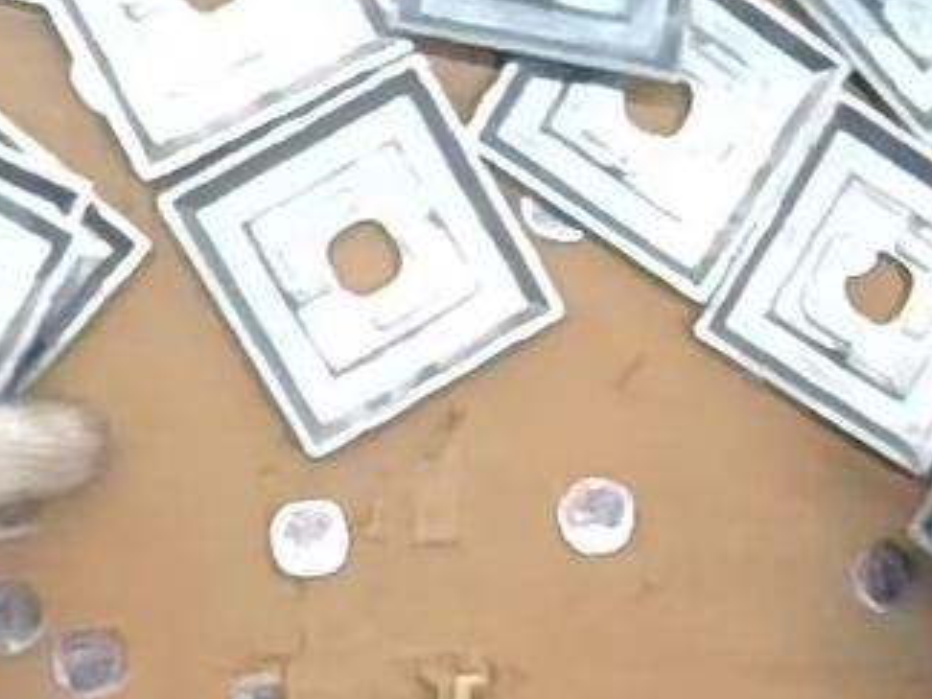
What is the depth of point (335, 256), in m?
0.501
